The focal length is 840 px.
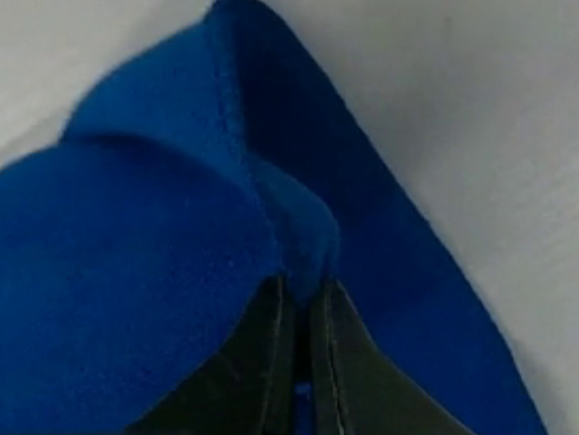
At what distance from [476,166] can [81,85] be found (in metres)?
0.101

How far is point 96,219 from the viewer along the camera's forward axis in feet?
0.665

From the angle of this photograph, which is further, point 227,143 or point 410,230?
point 410,230

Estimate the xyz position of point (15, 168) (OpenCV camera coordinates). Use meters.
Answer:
(-0.069, -0.012, 0.213)

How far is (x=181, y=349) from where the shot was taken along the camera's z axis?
19.5cm

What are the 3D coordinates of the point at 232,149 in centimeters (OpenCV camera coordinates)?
(-1.2, -1.5, 17.8)

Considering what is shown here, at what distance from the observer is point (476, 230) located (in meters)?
0.208

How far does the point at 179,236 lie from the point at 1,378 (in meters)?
0.064

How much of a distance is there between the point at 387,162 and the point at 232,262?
0.047m

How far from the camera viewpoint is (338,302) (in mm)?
130

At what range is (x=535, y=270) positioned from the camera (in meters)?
0.209

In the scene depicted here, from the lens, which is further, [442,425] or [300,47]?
[300,47]

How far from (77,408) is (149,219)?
0.051 meters

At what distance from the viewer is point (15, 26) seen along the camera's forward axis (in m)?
0.211

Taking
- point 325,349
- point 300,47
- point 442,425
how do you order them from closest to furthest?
1. point 442,425
2. point 325,349
3. point 300,47

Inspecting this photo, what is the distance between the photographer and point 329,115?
20.2 centimetres

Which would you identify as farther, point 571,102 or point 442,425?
point 571,102

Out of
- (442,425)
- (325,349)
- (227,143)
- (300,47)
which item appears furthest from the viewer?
(300,47)

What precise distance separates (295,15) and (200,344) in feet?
0.265

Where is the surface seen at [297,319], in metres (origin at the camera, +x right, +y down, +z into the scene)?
(0.001, 0.015, 0.125)

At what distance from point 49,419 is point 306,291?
0.103 m

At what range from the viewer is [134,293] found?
0.200 metres

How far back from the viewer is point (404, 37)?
197mm
